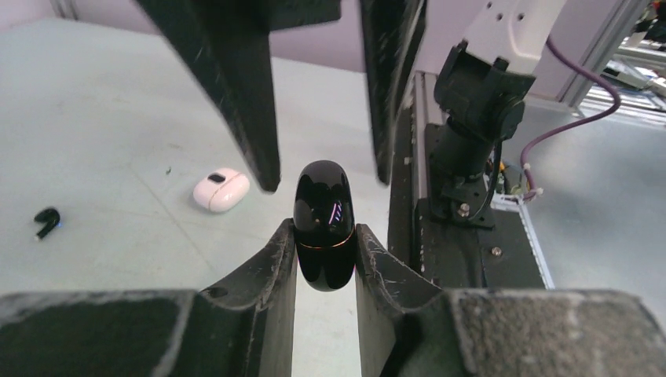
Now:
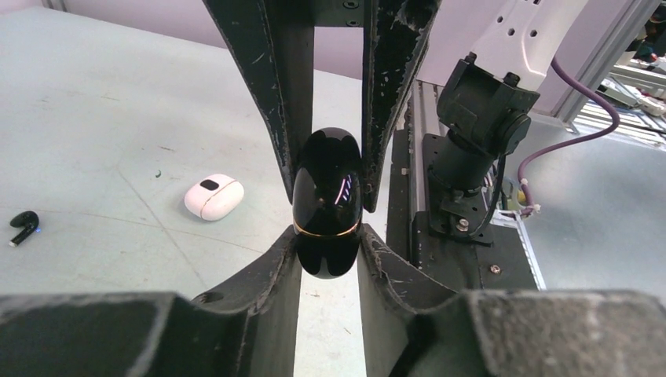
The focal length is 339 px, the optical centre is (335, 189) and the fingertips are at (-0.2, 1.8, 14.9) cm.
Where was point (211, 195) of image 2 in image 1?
[218, 188]
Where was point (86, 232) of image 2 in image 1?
[103, 226]
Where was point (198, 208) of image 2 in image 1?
[206, 201]
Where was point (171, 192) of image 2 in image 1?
[181, 187]
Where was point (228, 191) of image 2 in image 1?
[234, 183]
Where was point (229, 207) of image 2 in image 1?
[236, 199]
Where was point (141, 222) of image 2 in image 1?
[154, 215]
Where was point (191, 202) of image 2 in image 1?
[199, 195]
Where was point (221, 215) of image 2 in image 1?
[229, 207]
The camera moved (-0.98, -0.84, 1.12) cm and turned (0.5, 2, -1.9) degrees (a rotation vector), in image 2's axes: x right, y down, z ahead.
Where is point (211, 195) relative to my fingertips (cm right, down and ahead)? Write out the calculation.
Match in image 1: (218, 188)
Lens distortion: small
Corrected for the turn = (218, 188) rotated by (-0.5, -2, 1.9) degrees = (205, 187)
Parallax in y = 187 - 195 = -8 px, too small to triangulate
Depth by eye: about 31.9 cm
Right of the camera = (x - centre x) * depth / focal length = (211 - 335) * 31.9 / 339 = -11.7 cm
Down from the camera = (y - centre y) * depth / focal length = (195 - 189) * 31.9 / 339 = 0.6 cm
From the fingertips = (right, down, depth) - fingertips = (-11.7, 0.6, 31.9) - (-0.2, 1.8, 14.9) = (-11.5, -1.2, 17.0) cm
Between the fingers? no
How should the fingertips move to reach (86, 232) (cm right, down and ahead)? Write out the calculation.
Match in image 1: (103, 226)
Lens distortion: small, but the parallax is too slight for a reliable depth
Depth by eye: about 29.3 cm
Right of the camera: about -21.8 cm
Down from the camera: about 3.8 cm
From the fingertips = (right, down, depth) - fingertips = (-21.8, 3.8, 29.3) - (-0.2, 1.8, 14.9) = (-21.6, 2.0, 14.4) cm
Between the fingers? no
